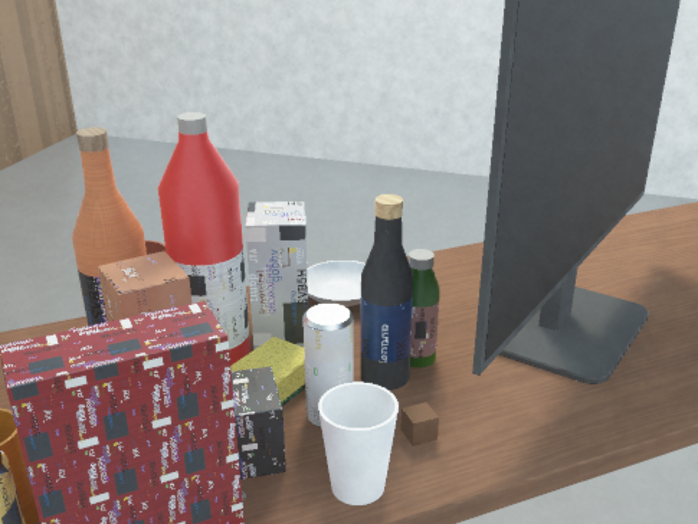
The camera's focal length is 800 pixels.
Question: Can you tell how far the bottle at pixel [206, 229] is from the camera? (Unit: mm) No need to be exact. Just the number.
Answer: 873

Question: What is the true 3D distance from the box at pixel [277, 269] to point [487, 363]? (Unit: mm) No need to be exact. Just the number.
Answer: 278

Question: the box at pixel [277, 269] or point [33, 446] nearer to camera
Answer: point [33, 446]

